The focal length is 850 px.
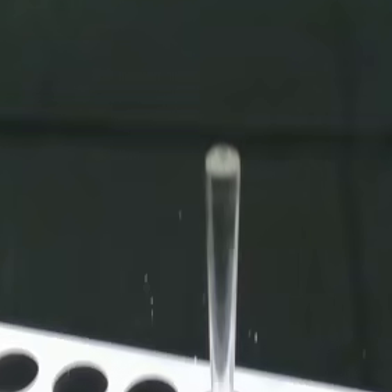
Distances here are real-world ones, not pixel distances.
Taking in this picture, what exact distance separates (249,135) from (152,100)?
7.3 centimetres

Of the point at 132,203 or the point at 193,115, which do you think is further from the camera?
the point at 193,115

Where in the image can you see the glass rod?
(220, 296)

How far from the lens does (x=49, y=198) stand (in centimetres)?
51.8

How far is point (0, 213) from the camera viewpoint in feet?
1.674

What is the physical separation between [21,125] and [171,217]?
5.08 inches

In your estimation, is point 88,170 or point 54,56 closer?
point 88,170

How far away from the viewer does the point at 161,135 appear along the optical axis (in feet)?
1.826

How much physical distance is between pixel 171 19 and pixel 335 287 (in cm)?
27.0

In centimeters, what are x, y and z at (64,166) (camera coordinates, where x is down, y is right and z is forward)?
(-1.9, -8.3, 53.8)

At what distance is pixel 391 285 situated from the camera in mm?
472

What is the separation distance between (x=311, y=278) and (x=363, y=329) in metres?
0.042

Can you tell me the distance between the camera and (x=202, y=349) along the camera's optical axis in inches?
17.49

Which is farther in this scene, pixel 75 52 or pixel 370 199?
pixel 75 52

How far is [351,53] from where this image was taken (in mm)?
615

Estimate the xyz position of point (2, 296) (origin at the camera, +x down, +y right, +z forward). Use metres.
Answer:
(0.056, -0.107, 0.468)

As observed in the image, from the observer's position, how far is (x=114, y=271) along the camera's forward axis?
48.0cm

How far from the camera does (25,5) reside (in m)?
0.655
